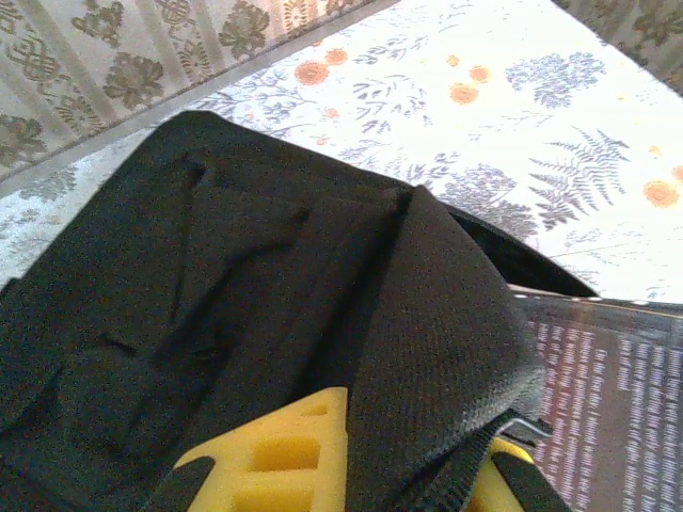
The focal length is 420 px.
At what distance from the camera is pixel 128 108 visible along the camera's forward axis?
478 millimetres

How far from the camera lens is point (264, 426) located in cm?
7.4

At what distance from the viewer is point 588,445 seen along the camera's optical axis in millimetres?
185

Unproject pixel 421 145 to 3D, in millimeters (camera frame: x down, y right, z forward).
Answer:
(-122, 83, 457)

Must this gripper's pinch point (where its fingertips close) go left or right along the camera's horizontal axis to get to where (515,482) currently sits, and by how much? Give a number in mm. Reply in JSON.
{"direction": "right", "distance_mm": 22}

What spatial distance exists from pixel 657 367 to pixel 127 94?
0.53 metres

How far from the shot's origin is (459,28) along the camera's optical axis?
533 mm

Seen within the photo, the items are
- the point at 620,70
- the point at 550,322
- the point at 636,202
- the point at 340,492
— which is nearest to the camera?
the point at 340,492

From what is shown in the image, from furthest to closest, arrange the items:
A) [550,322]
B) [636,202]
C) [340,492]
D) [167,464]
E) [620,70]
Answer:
[620,70], [636,202], [167,464], [550,322], [340,492]

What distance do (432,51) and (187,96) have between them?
11.96 inches

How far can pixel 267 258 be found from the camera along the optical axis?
0.29m

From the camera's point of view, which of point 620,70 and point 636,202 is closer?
point 636,202

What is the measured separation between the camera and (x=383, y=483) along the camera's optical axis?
0.188ft

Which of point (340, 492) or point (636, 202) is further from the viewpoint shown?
point (636, 202)

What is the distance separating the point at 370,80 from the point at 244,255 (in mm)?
313

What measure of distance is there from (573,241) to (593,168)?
0.323 feet

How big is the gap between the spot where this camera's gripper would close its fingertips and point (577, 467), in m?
0.15

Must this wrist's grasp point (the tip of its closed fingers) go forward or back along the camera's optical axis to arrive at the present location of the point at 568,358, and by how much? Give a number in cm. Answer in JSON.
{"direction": "forward", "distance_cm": 10.5}

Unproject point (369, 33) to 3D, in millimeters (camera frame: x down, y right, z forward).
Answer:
(-284, 31, 527)

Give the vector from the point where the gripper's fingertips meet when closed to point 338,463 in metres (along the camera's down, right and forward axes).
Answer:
(-0.003, -0.003, -0.031)

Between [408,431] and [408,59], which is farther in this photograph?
[408,59]

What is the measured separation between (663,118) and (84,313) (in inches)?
24.05

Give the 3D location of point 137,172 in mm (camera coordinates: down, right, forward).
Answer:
(-66, -162, 322)

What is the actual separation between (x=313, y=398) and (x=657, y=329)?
183 mm

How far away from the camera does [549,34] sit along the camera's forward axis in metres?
0.53

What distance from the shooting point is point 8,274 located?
38.9 cm

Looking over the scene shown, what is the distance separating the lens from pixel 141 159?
328 mm
